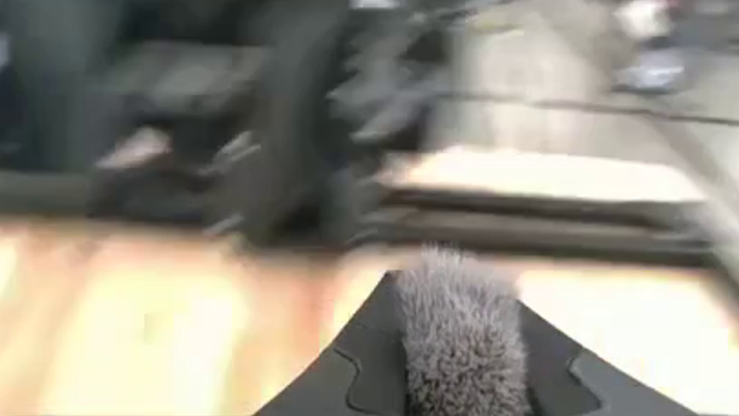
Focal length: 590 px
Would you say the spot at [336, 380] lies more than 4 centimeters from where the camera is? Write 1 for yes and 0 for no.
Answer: 1
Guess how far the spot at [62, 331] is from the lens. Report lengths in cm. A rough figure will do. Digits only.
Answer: 37
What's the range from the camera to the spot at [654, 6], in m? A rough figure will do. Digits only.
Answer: 2.99
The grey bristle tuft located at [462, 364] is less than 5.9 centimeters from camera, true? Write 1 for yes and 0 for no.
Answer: 0
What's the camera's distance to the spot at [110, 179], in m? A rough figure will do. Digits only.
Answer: 0.45
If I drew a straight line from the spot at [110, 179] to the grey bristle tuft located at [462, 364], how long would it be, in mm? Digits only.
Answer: 435
